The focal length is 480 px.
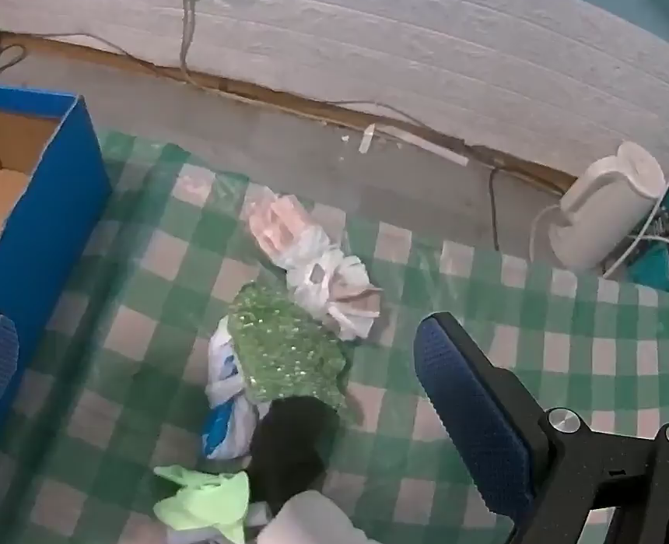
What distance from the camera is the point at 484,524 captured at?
1.104ft

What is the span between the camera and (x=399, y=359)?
384mm

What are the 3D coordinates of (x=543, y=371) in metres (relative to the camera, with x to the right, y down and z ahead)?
(0.192, 0.095, 0.401)

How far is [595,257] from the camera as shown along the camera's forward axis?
87.6 cm

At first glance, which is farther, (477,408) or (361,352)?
(361,352)

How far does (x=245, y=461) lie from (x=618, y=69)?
86.9 cm

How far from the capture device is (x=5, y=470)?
260mm

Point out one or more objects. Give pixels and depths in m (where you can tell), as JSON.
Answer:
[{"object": "lime cloth", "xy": [204, 503], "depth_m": 0.256}, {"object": "green checked cloth", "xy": [507, 324], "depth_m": 0.408}, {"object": "cable", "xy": [187, 26]}, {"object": "black cloth", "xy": [293, 444], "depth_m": 0.278}, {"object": "white-blue bag", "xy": [227, 417], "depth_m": 0.304}, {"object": "white kettle", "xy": [604, 211], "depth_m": 0.783}]

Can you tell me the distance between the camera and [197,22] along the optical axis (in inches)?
32.67

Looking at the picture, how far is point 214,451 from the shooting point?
29.8 centimetres

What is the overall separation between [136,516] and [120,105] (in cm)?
88.3

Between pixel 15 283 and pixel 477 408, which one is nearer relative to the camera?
pixel 477 408

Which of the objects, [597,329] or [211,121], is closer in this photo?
[597,329]

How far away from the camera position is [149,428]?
30.7 cm

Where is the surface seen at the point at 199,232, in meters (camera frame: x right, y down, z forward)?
(-0.109, -0.031, 0.378)

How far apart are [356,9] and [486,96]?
302 mm

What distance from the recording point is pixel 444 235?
0.913m

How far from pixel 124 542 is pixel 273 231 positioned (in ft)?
0.836
